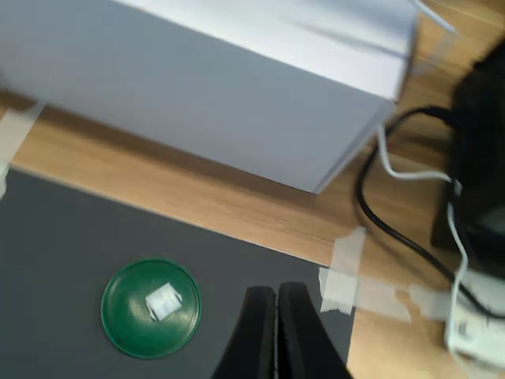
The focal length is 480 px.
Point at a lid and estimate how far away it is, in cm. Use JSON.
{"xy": [127, 332], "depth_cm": 43.1}
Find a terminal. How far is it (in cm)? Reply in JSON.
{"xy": [164, 300], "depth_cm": 44.7}
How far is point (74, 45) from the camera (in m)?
0.392
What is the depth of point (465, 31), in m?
0.667
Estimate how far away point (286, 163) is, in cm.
47.4
